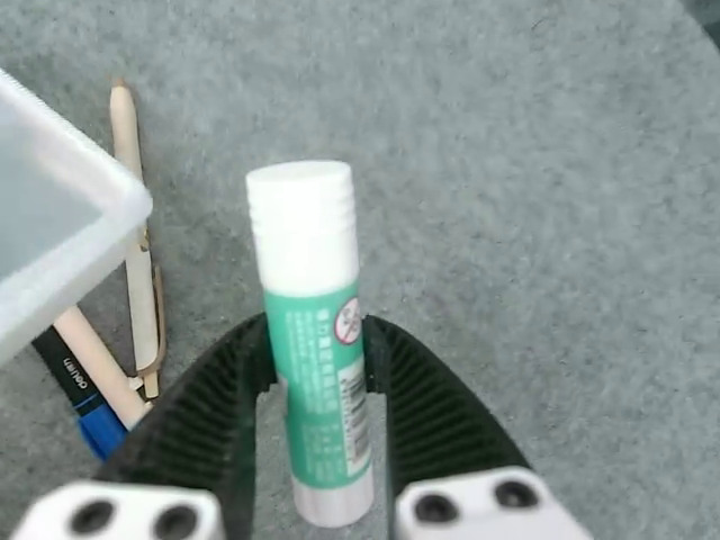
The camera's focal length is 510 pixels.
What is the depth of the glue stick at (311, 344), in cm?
12.1
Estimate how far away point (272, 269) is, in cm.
11.5
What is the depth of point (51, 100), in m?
0.227
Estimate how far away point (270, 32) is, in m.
0.249
